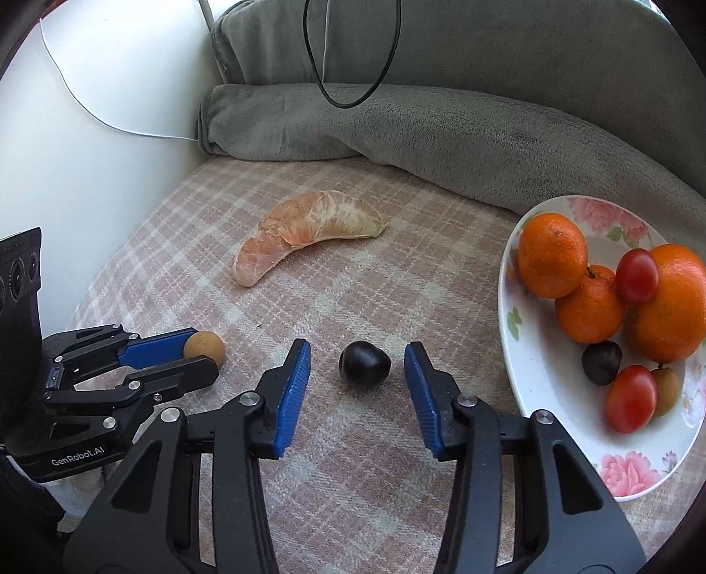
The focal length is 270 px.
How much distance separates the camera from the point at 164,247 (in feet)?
0.736

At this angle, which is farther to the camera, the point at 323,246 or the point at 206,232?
the point at 206,232

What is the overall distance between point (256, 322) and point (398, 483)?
120 mm

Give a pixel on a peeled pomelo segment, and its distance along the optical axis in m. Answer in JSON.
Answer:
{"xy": [305, 230], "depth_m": 0.172}

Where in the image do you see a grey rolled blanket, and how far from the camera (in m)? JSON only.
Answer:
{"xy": [397, 128], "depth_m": 0.178}

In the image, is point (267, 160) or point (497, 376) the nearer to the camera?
point (497, 376)

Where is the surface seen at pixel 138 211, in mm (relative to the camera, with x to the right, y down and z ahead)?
(-309, -97, 290)

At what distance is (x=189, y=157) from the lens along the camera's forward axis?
12.58 inches

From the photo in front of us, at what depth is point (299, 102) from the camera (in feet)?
0.758

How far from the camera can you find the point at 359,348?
0.378ft

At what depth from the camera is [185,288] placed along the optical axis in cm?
18.6

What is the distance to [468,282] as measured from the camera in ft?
0.485

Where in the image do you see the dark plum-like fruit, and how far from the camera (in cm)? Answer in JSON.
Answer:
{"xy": [364, 364], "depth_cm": 11.2}

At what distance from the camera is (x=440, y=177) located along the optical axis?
18.8 cm

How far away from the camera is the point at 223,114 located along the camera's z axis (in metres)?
0.276

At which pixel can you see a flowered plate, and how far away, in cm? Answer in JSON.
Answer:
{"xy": [555, 368], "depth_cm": 9.8}

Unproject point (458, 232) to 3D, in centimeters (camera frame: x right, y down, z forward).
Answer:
(6.9, -3.1, 17.1)

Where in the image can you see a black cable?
[351,105]

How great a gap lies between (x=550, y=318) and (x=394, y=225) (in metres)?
0.116

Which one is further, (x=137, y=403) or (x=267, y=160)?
(x=267, y=160)

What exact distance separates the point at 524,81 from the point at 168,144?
1.377 feet

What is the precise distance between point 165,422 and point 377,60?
0.276 metres
